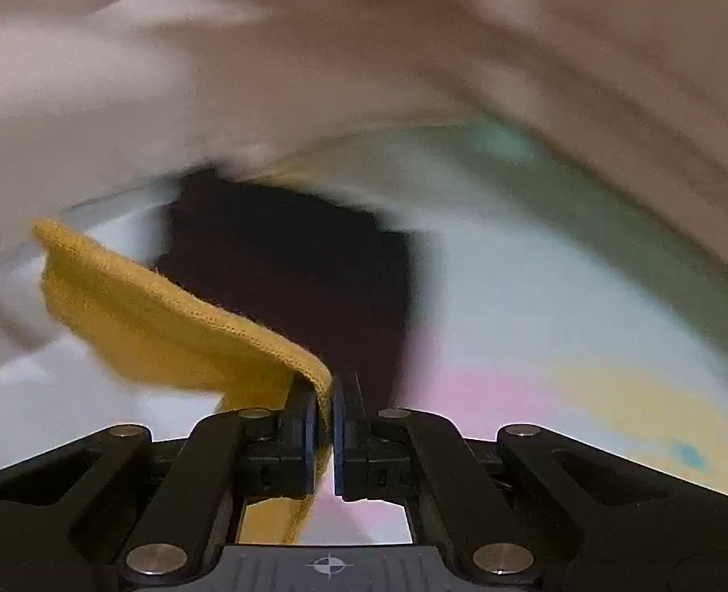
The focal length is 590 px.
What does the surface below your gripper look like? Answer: Pale, with blurry pink and yellow patches
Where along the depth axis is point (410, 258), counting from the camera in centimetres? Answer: 52.2 centimetres
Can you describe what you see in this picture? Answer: A black gripper is holding a piece of yellow fabric, with a blurry dark item behind it on a pale surface with pastel patches.
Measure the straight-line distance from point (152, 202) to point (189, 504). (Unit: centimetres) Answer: 38.7 centimetres
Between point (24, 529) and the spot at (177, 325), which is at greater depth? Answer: The spot at (177, 325)
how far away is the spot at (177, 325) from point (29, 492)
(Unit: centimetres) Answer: 8.0 centimetres
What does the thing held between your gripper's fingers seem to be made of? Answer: It seems to be made of soft knitted fabric.
